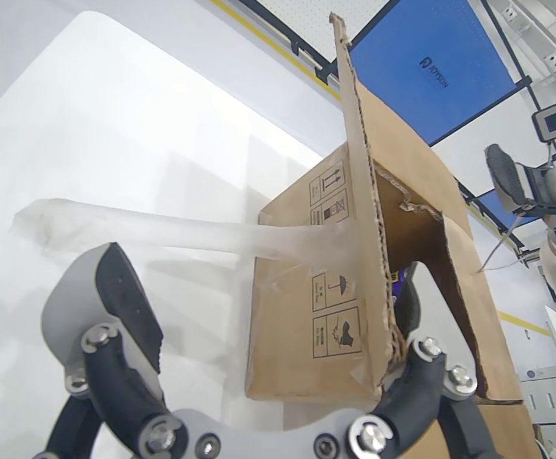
<question>The surface at column 293, row 81 — depth? No need to be exact. Tell me briefly.</question>
<answer>About 207 cm.</answer>
<question>The surface at column 229, row 87 — depth? No need to be exact. Tell me briefly.</question>
<answer>About 155 cm.</answer>
<question>The surface at column 74, row 327 — depth? No need to be exact. Tell me briefly.</question>
<answer>About 8 cm.</answer>
